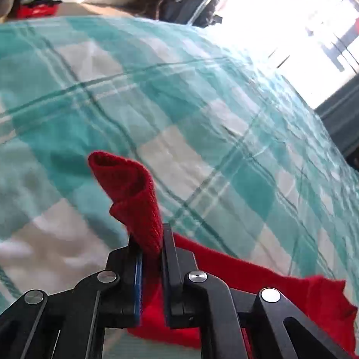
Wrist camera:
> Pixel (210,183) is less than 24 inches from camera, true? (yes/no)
yes
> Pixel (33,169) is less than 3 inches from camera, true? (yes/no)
no
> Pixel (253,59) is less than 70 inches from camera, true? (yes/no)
yes
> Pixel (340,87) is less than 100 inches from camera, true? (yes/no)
yes
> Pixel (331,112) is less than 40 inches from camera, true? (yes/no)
no
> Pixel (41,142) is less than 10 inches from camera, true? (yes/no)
yes
